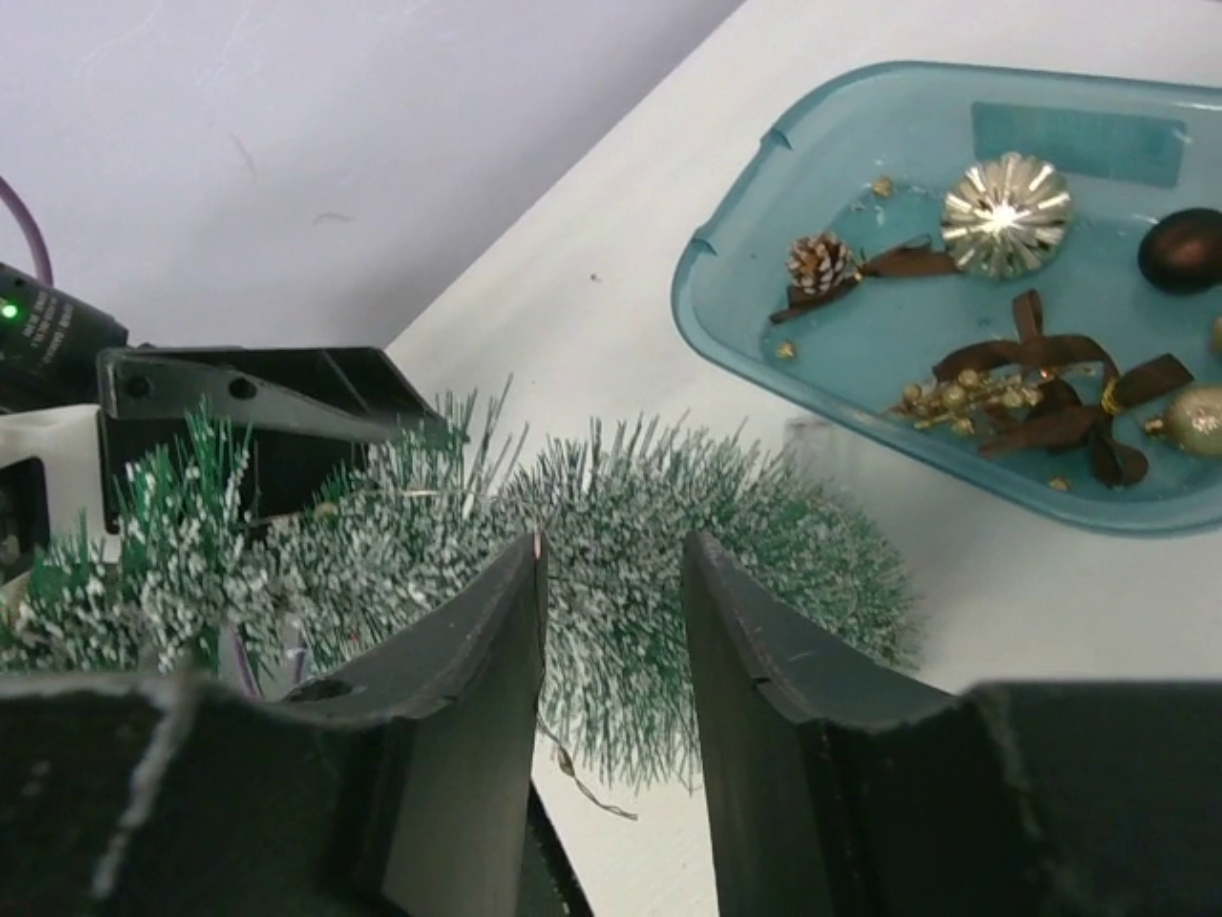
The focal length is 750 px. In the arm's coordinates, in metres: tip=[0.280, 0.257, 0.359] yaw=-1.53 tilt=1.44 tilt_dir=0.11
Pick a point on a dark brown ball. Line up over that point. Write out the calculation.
Dark brown ball: pixel (1180, 249)
Going straight down, the gripper lands at: (906, 771)
Error right in the picture ≈ 0.204 m
Error up in the picture ≈ 0.249 m
Picture right, in the arm's axes = (cos(yaw), sin(yaw)) = (cos(-1.53), sin(-1.53)) = (0.041, -0.999)
Picture up, in the arm's axes = (-sin(yaw), cos(yaw)) = (0.999, 0.041)
Move = error right × picture right + error up × picture up = 0.204 × (0.041, -0.999) + 0.249 × (0.999, 0.041) = (0.257, -0.194) m
New position = tip + move = (0.280, 0.257) + (0.257, -0.194) = (0.537, 0.063) m
Length of the move = √(0.257² + (-0.194)²) = 0.322 m
Lined up already (within 0.02 m)? 0.322 ≥ 0.02, so no
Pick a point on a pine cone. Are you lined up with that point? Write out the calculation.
Pine cone: pixel (821, 262)
Going straight down, the gripper lands at: (906, 771)
Error right in the picture ≈ 0.013 m (measured in the arm's xy plane; from this camera angle, the point appears left of the landing spot)
Error up in the picture ≈ 0.330 m
Picture right, in the arm's axes = (cos(yaw), sin(yaw)) = (cos(-1.53), sin(-1.53)) = (0.041, -0.999)
Picture up, in the arm's axes = (-sin(yaw), cos(yaw)) = (0.999, 0.041)
Move = error right × picture right + error up × picture up = 0.013 × (0.041, -0.999) + 0.330 × (0.999, 0.041) = (0.330, 0.001) m
New position = tip + move = (0.280, 0.257) + (0.330, 0.001) = (0.610, 0.258) m
Length of the move = √(0.330² + 0.001²) = 0.330 m
Lined up (within 0.02 m)? 0.330 ≥ 0.02, so no
